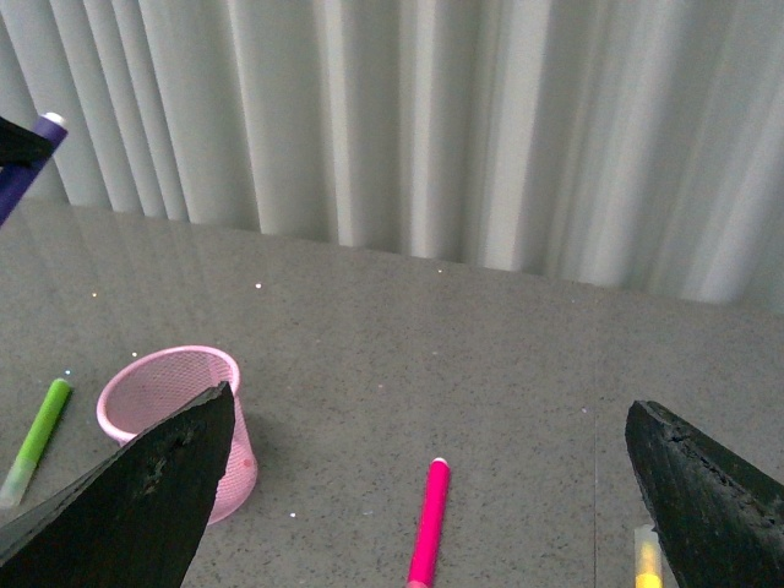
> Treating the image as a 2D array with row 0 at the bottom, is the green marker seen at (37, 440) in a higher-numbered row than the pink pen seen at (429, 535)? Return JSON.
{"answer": "yes"}
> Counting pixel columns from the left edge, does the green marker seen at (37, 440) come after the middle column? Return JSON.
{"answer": "no"}
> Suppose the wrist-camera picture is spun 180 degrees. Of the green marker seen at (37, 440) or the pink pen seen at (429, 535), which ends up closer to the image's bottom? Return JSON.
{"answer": "the green marker"}
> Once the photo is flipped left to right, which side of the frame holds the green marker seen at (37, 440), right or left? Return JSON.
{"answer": "right"}
